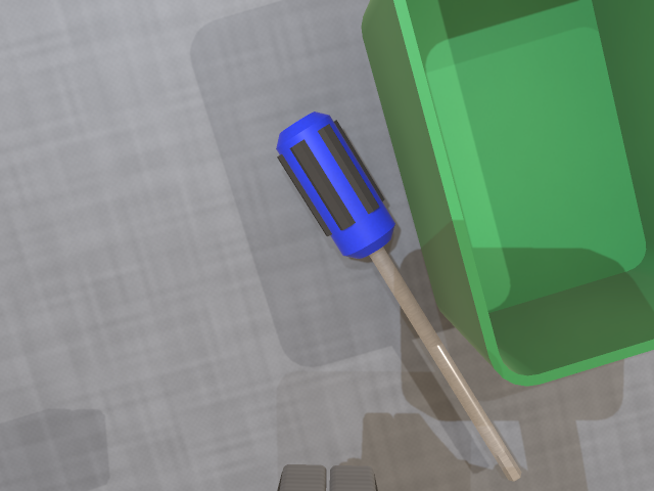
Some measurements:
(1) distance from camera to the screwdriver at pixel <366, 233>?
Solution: Approx. 16.9 cm
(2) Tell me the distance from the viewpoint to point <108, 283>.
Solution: Approx. 18.6 cm
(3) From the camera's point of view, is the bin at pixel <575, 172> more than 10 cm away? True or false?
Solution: True
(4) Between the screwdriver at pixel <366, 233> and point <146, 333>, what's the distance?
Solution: Approx. 7.3 cm
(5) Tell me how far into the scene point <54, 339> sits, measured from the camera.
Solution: Approx. 18.7 cm
